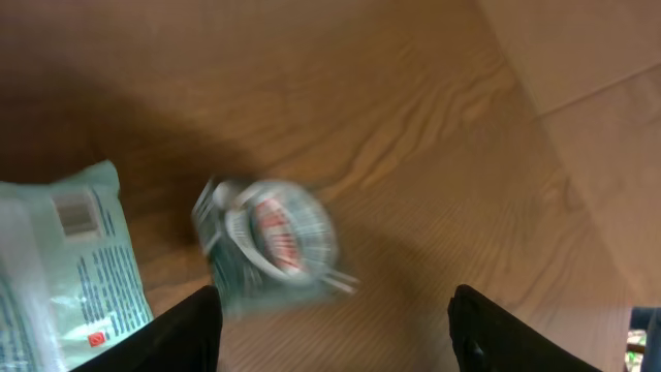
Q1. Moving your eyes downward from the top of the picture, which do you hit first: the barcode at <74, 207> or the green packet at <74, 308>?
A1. the barcode

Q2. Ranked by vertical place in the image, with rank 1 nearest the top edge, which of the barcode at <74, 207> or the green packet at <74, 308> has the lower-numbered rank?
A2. the barcode

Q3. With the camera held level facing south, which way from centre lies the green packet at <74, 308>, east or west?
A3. east

